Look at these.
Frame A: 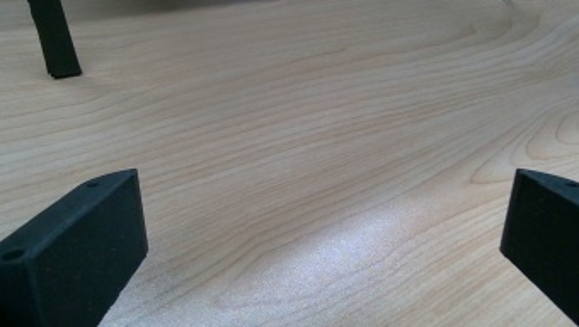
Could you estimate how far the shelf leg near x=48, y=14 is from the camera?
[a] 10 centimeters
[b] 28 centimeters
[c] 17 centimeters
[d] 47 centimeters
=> [c] 17 centimeters
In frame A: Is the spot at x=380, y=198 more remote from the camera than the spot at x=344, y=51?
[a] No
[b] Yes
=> [a] No
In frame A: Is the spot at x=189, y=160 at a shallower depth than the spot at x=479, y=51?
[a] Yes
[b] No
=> [a] Yes
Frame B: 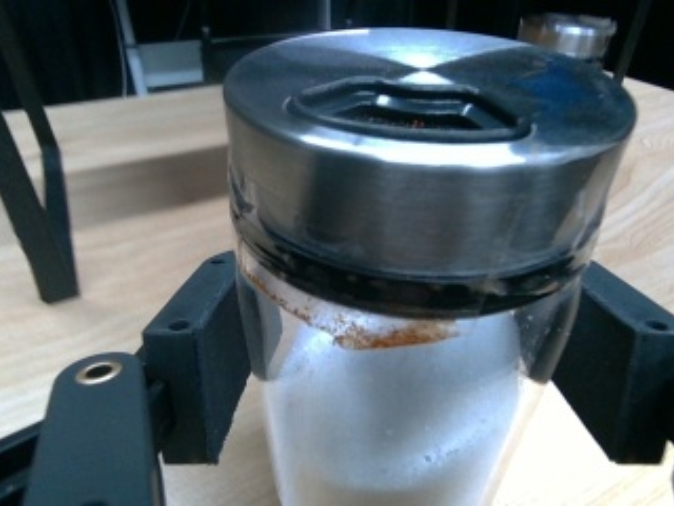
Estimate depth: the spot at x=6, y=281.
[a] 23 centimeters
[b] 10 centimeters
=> [a] 23 centimeters
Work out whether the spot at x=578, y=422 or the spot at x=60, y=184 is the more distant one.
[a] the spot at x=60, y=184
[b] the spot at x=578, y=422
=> [a] the spot at x=60, y=184
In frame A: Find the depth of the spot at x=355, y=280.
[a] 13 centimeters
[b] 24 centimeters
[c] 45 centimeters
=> [a] 13 centimeters
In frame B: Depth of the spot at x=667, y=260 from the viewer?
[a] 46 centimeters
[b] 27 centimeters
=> [b] 27 centimeters
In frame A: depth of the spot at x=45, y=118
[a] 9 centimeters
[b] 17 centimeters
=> [b] 17 centimeters
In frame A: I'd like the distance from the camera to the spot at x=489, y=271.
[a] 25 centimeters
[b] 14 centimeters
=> [b] 14 centimeters
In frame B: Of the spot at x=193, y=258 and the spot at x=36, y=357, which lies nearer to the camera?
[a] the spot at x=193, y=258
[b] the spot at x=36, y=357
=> [b] the spot at x=36, y=357
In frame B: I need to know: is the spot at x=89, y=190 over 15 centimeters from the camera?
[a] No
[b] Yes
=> [b] Yes
